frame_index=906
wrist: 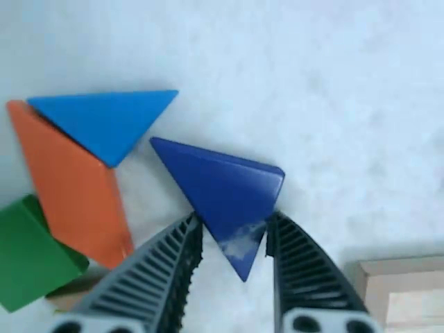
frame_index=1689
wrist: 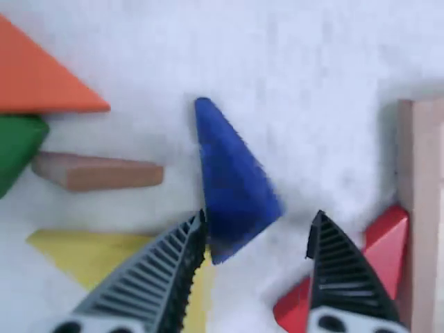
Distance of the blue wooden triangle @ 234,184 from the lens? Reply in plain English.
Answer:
The camera's distance to the blue wooden triangle @ 234,184 comes out to 10.3 centimetres.
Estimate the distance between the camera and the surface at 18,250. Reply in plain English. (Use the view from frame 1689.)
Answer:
The surface at 18,250 has a depth from the camera of 12.5 centimetres.
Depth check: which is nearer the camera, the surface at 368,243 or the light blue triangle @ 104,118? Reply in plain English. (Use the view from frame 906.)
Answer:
In the comparison between the surface at 368,243 and the light blue triangle @ 104,118, the closer to the camera is the light blue triangle @ 104,118.
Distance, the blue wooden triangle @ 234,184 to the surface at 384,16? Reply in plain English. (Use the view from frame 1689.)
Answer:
The direct distance between the blue wooden triangle @ 234,184 and the surface at 384,16 works out to 7.4 centimetres.
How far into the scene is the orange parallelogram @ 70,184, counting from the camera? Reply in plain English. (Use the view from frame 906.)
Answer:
The camera sees the orange parallelogram @ 70,184 at a depth of 10.4 centimetres.
